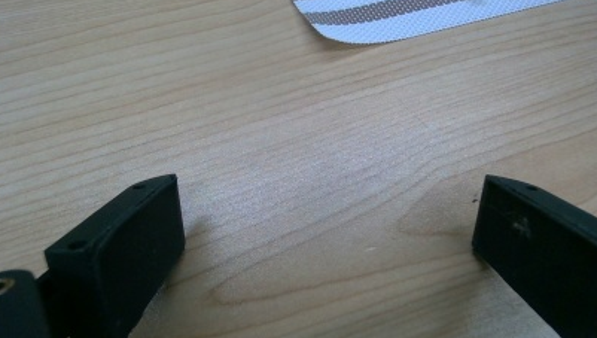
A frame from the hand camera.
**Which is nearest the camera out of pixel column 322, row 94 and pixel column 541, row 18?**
pixel column 322, row 94

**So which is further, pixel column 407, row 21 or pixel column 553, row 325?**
pixel column 407, row 21

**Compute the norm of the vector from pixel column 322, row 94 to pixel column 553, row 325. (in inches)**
approx. 3.8 inches

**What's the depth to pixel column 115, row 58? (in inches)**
approx. 5.3 inches

